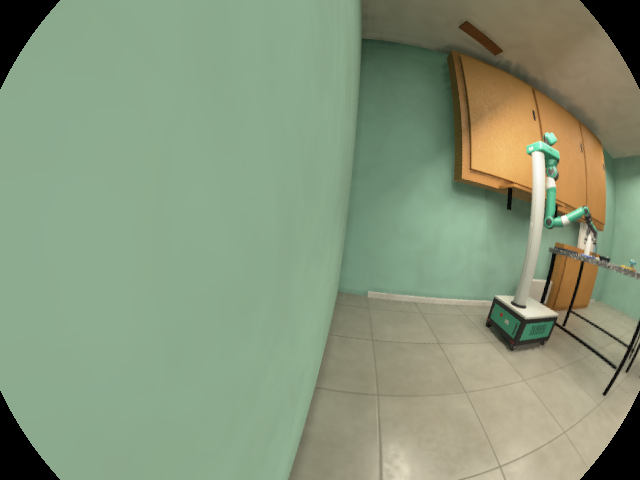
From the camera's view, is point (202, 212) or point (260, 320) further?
point (260, 320)

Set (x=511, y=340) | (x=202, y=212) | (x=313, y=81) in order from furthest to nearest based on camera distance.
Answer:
(x=511, y=340)
(x=313, y=81)
(x=202, y=212)

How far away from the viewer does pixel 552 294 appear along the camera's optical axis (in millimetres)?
1448

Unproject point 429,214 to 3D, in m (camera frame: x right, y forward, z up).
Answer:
(1.060, 1.868, 0.247)

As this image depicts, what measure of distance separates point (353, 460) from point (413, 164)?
2.181 meters

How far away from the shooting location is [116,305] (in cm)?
3.4

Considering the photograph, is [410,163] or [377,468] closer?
[377,468]

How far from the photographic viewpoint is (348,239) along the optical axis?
202.6cm

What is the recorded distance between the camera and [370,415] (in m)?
0.670

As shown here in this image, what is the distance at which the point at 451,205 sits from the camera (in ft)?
5.962

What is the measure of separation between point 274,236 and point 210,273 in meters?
0.074

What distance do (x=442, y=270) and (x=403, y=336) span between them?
953 mm

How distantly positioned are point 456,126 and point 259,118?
2.266 meters

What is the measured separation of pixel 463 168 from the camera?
1527 mm

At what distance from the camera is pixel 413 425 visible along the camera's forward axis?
589 mm

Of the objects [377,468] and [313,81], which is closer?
[313,81]

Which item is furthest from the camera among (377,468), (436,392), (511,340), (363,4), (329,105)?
(363,4)

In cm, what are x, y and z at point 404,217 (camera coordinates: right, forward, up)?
(80.4, 191.3, 21.4)

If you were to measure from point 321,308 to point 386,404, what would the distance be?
0.639 metres

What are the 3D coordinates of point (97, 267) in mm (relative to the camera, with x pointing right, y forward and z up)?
(-51, 29, -6)

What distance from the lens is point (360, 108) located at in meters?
1.831

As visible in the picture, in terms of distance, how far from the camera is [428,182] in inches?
72.02

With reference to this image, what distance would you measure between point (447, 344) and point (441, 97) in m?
2.346
